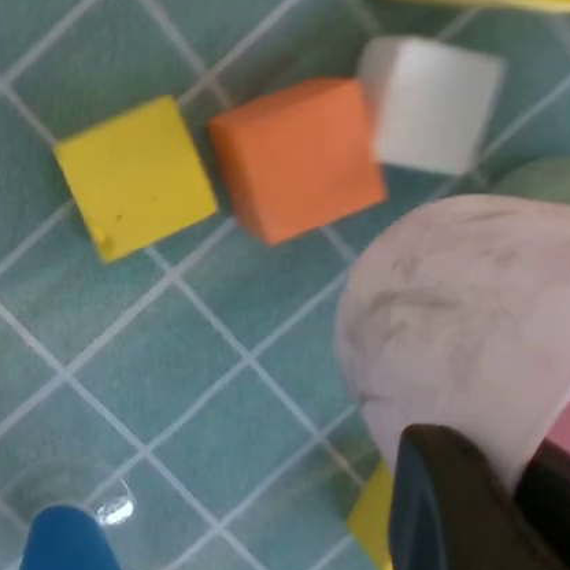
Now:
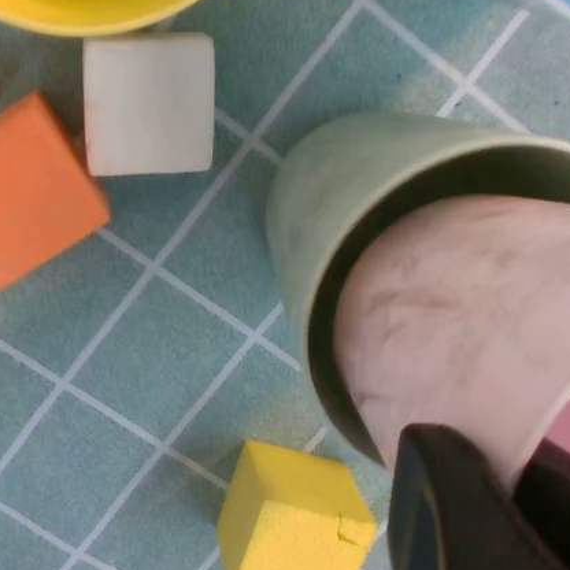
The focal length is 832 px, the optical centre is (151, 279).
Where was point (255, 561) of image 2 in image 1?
hidden
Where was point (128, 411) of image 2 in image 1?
[299, 396]
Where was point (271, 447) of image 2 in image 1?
hidden
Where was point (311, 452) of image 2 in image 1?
hidden
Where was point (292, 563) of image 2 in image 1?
hidden
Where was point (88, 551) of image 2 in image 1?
[228, 526]
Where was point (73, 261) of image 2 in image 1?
[289, 245]
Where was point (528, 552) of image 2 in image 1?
on the gripper
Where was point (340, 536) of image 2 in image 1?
hidden
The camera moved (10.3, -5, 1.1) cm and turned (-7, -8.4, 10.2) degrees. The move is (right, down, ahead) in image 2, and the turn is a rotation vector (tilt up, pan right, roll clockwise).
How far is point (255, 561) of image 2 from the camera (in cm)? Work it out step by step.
Same point in image 1: hidden, so can't triangulate
Depth ≈ 24.4 cm
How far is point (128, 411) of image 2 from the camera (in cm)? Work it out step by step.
Same point in image 1: (299, 396)
Lens distortion: small
With the camera's turn undone = (299, 396) rotated by (7, 8.4, -10.2) degrees = (437, 257)
Disparity in x = 437 - 128 = 309 px
Pixels from centre = 437 - 151 = 286 px
Depth = (focal length × move right - pixels from centre × move ahead) / disparity = (832 × 10.3 - 286 × 1.1) / 309 = (8569.6 - 314.6) / 309 = 8255 / 309 = 26.7 cm
